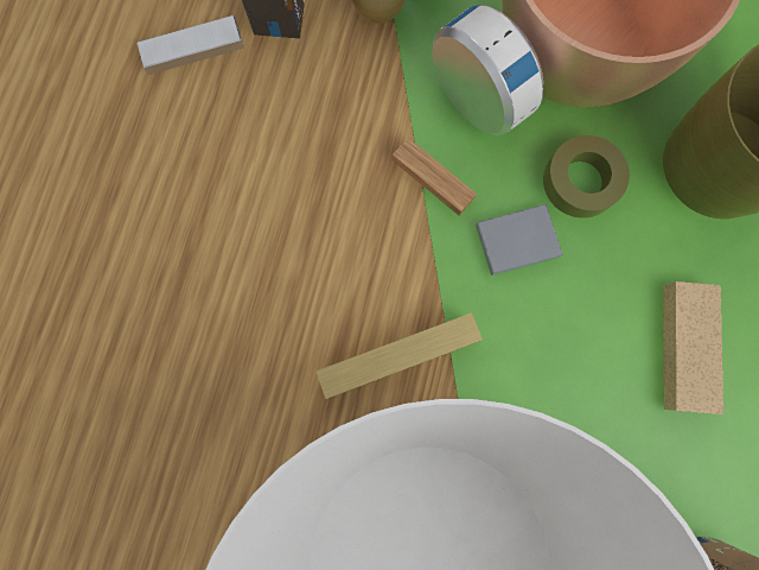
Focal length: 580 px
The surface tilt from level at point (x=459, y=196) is 0 deg.
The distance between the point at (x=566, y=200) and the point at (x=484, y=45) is 12.4 cm.
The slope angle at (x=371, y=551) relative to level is 0 deg.
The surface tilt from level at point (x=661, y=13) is 70 deg.
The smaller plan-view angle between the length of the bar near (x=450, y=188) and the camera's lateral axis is 41 deg.
